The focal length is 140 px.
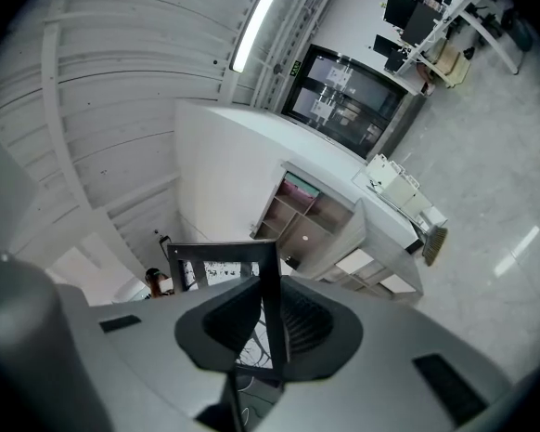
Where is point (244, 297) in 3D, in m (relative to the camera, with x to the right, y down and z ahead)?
(-0.017, 0.056, 0.087)

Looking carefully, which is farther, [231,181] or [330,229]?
[231,181]

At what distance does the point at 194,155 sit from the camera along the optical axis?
1.449 meters

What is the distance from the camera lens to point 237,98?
190.6 cm

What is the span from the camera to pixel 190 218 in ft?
7.475

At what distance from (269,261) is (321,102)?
150.31 inches

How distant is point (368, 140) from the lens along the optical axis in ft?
8.384

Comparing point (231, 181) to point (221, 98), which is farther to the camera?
point (221, 98)

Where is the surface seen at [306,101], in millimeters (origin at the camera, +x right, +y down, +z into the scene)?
(880, -2722, 2701)

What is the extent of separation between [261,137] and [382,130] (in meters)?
3.145

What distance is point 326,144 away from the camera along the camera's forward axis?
173.4 cm

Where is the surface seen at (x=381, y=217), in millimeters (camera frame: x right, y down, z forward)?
(826, 22, 875)

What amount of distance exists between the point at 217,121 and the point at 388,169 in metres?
1.637

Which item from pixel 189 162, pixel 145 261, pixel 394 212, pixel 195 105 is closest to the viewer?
pixel 394 212

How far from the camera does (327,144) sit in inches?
70.72

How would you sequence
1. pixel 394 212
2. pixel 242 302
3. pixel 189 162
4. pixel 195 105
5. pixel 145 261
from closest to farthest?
pixel 242 302, pixel 394 212, pixel 195 105, pixel 189 162, pixel 145 261

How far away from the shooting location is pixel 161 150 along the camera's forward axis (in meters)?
1.445

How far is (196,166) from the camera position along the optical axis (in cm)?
152.7

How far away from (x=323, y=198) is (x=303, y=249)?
613 mm

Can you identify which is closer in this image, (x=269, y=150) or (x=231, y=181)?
(x=269, y=150)

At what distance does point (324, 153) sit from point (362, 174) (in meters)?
0.518

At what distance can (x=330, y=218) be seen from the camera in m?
1.097

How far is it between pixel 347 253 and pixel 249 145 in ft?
3.480
